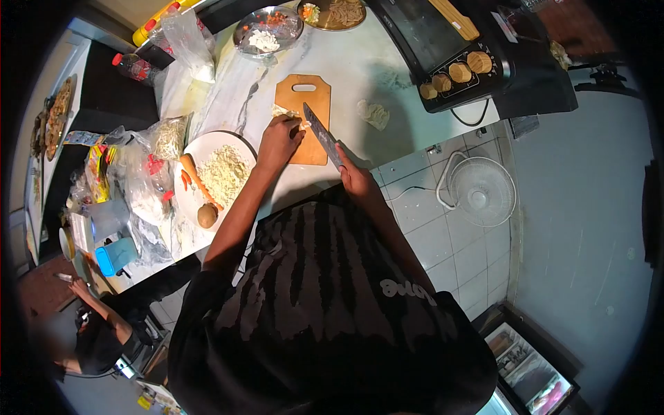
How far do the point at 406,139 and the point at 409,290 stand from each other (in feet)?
1.33

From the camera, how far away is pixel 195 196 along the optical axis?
1.563 feet

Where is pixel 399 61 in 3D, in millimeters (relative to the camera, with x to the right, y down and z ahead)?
(181, -429, 467)

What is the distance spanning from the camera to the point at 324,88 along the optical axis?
1.500ft

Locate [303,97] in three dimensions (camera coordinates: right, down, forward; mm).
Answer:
(-75, -279, 453)

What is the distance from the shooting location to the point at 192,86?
41.8cm

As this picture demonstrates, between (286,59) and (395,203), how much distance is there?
1.24 metres

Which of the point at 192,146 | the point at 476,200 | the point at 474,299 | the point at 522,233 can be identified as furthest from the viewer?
the point at 474,299

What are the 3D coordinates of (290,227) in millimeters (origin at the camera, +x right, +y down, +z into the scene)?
(-77, 23, 366)

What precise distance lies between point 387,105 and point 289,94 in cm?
25.1

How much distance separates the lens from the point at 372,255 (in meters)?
0.31

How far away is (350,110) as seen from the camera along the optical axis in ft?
1.59

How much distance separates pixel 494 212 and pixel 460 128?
87.5 centimetres

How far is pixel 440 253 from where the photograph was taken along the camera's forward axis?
1.63 metres

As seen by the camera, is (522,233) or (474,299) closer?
(522,233)

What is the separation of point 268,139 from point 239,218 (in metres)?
0.17

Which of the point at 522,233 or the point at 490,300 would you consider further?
the point at 490,300

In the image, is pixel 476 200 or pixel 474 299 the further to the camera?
pixel 474 299

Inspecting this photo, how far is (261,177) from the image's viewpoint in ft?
1.29

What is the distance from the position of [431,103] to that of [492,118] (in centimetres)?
28.3

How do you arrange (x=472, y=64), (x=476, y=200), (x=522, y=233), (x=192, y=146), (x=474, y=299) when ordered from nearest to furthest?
(x=472, y=64) → (x=192, y=146) → (x=476, y=200) → (x=522, y=233) → (x=474, y=299)

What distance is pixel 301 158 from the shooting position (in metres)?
0.49

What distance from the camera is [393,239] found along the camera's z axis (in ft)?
1.39
